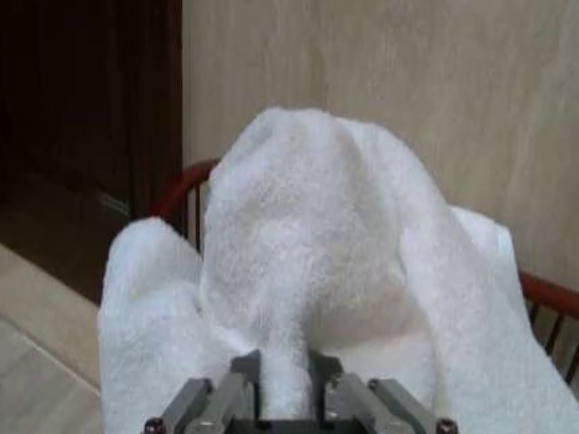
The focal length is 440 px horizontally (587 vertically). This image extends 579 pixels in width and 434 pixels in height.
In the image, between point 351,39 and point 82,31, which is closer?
point 351,39

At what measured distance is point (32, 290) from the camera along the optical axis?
2.768ft

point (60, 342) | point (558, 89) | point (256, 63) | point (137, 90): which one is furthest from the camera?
point (60, 342)

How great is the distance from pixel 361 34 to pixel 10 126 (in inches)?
29.69

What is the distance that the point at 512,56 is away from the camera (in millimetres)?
316

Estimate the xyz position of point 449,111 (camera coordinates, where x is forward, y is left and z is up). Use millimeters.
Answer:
(344, -123, 61)

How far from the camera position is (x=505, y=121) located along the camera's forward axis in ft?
1.08

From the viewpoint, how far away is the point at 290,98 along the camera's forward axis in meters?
0.40

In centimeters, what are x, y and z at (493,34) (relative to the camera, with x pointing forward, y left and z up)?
(31.7, -14.5, 9.8)

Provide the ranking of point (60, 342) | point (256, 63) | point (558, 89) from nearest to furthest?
point (558, 89) < point (256, 63) < point (60, 342)

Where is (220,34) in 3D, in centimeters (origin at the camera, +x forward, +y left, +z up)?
(41.8, 6.8, 13.3)

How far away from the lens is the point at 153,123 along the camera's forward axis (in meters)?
0.63

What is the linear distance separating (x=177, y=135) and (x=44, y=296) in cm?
54.5

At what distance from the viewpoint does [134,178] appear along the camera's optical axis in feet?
2.26

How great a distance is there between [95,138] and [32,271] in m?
0.34

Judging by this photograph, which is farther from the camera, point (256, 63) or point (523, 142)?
point (256, 63)

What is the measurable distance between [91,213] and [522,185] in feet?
2.25

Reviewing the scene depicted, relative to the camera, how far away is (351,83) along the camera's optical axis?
37.3 centimetres

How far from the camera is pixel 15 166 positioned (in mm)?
839

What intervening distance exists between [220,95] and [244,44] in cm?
5.0

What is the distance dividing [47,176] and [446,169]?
29.05 inches

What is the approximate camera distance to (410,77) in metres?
0.35

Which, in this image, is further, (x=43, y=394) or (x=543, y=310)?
(x=43, y=394)
